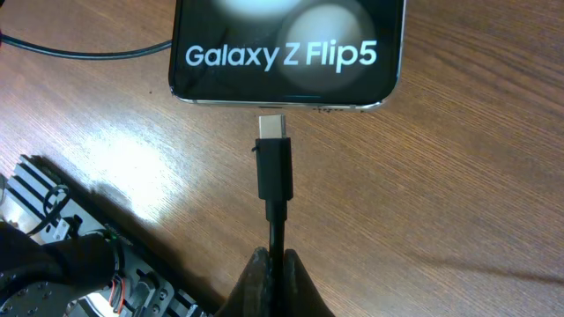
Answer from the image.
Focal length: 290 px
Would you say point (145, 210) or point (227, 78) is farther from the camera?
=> point (145, 210)
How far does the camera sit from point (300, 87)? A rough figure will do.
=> 78 millimetres
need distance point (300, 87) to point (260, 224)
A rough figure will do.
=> 248 millimetres
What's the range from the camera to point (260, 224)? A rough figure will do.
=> 307 millimetres
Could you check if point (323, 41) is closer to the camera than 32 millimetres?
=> nope
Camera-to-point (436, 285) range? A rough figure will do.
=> 255 millimetres
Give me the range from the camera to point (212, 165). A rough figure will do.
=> 327 millimetres
